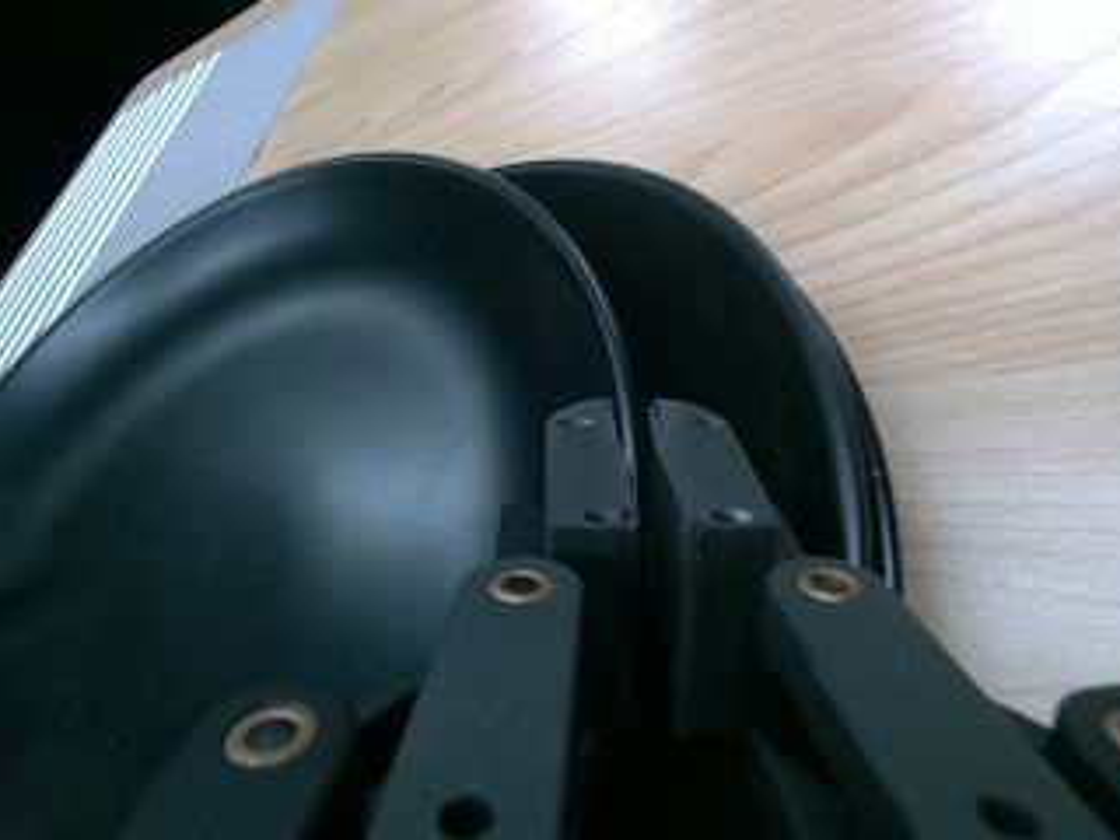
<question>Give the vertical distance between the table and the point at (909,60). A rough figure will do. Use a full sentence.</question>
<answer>Relative to the table, the height of the point at (909,60) is 0 inches.</answer>
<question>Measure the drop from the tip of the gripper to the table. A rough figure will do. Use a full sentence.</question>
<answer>The tool tip's height over the table is 2 inches.</answer>
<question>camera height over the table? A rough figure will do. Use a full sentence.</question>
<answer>The camera is 5 inches above the table.</answer>
